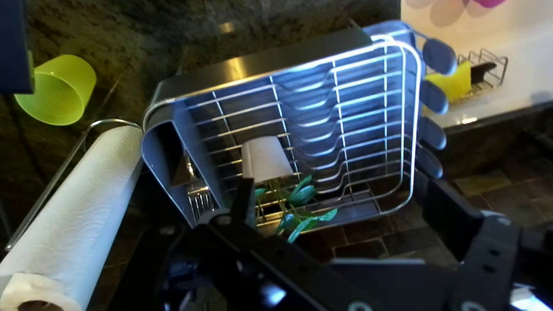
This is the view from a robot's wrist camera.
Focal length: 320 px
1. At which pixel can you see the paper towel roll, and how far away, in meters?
(82, 207), 0.372 metres
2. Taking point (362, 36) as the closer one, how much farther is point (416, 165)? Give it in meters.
Around 0.156 metres.
